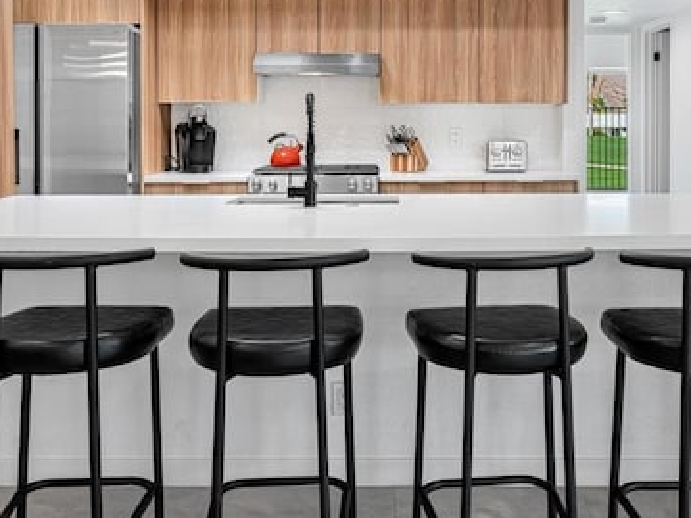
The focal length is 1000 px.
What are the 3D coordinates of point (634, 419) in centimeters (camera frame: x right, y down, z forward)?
(94, 52, 322)

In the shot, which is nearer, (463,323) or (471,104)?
(463,323)

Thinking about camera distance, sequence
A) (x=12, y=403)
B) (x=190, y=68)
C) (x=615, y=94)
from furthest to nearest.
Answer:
(x=615, y=94)
(x=190, y=68)
(x=12, y=403)

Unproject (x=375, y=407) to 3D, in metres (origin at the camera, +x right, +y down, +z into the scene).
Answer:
(0.10, 0.48, 3.24)

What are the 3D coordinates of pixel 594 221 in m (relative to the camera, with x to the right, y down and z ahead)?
(0.73, -0.11, 2.89)

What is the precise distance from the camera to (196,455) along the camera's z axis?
3311 mm

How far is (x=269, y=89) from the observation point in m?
6.57

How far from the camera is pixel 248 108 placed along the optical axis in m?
6.60

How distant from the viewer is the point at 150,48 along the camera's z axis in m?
6.09

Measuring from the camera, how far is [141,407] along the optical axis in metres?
3.30

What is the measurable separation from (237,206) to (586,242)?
148 cm

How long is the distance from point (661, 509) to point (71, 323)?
1814mm

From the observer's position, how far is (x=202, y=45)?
20.2 ft

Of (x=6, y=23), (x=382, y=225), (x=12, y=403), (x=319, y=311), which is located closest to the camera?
(x=319, y=311)

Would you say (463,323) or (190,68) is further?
(190,68)

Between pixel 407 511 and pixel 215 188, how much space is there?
3352mm

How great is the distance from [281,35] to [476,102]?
1273mm

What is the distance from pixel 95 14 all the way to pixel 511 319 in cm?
422

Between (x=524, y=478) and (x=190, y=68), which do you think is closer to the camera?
(x=524, y=478)

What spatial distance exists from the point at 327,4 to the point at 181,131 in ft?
4.10

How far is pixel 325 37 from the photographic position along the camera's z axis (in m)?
6.09

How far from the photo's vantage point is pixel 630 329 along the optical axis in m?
2.44

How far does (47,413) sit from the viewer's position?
11.0 ft
